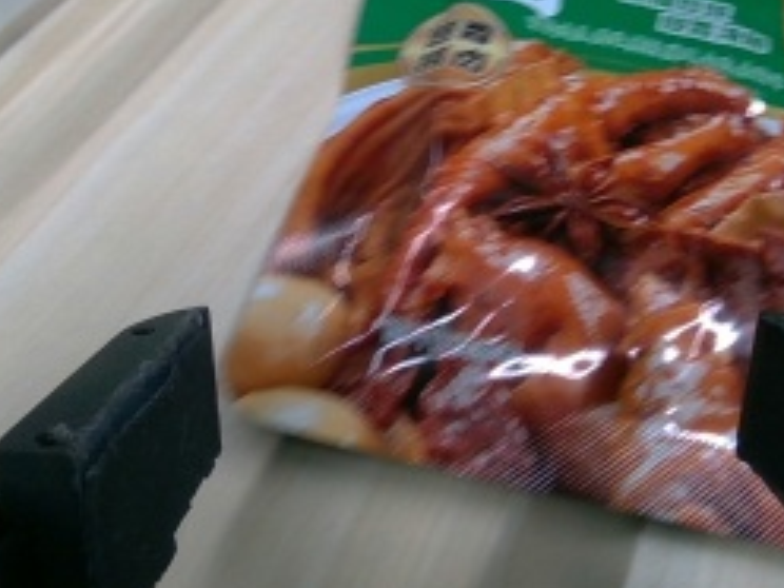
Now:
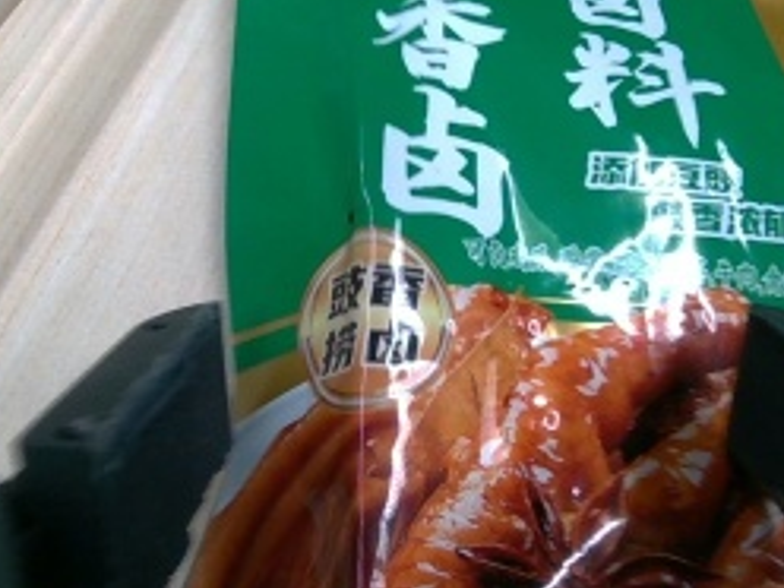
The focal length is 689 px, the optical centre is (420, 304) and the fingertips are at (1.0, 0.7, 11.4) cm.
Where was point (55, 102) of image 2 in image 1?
out of view
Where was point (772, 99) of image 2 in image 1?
out of view
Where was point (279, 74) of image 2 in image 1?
out of view
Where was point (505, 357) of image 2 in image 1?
[543, 81]
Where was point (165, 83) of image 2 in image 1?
out of view
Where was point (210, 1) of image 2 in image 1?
out of view
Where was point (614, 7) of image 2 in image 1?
out of view
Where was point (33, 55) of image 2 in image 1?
out of view
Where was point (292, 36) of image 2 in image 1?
out of view
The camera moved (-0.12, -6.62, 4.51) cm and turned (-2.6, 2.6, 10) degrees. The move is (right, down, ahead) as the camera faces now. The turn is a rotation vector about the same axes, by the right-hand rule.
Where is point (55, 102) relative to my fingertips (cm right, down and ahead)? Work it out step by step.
Match in image 1: out of view, so can't triangulate
Depth ~ 12.9 cm
Right of the camera = (x - centre x) * depth / focal length = (55 - 420) * 12.9 / 689 = -6.8 cm
Down from the camera = (y - centre y) * depth / focal length = (102 - 304) * 12.9 / 689 = -3.8 cm
From the fingertips = (right, down, depth) - fingertips = (-6.8, -3.8, 12.9) - (1.0, 0.7, 11.4) = (-7.8, -4.5, 1.5) cm
Between the fingers? no
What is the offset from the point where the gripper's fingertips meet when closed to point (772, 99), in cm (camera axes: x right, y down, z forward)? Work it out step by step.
Match in image 1: out of view, so can't triangulate
Depth ~ 12.5 cm
Right of the camera = (x - centre x) * depth / focal length = (772 - 420) * 12.5 / 689 = 6.4 cm
Down from the camera = (y - centre y) * depth / focal length = (99 - 304) * 12.5 / 689 = -3.7 cm
From the fingertips = (right, down, depth) - fingertips = (6.4, -3.7, 12.5) - (1.0, 0.7, 11.4) = (5.4, -4.4, 1.1) cm
Between the fingers? no
